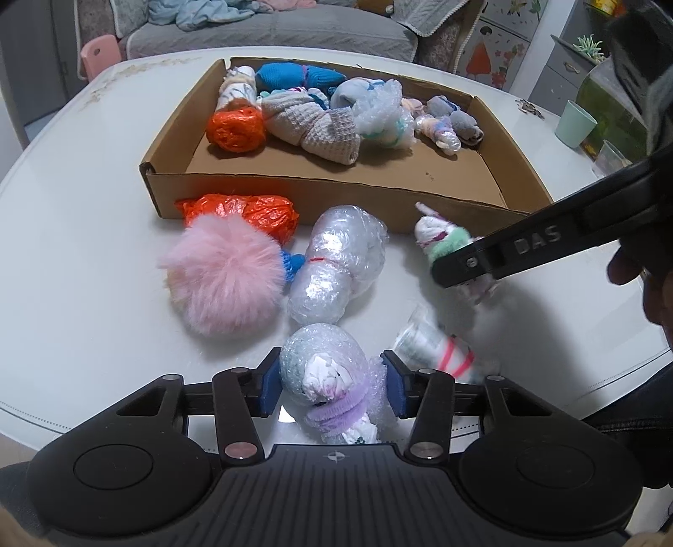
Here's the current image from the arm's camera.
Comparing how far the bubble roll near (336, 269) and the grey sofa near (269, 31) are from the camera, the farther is the grey sofa.
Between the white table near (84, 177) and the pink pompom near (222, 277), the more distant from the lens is the white table.
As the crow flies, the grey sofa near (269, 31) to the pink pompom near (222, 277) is 112.9 centimeters.
